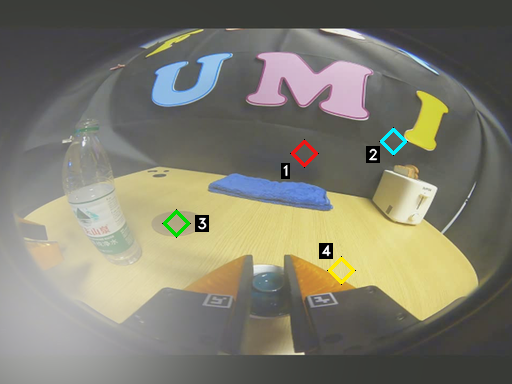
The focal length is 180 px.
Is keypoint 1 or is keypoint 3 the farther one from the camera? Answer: Keypoint 1
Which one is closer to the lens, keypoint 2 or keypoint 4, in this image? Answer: Keypoint 4
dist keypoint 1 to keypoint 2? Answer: 34.9cm
